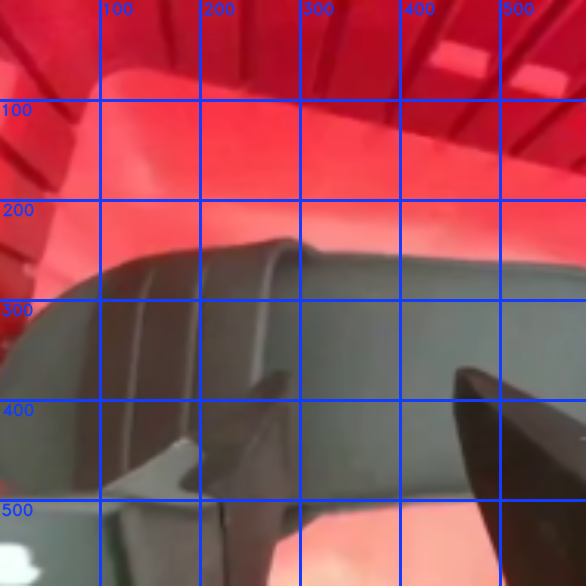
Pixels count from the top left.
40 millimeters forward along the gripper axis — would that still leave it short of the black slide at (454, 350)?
yes
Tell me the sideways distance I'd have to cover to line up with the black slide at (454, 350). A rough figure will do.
right by 32 millimeters
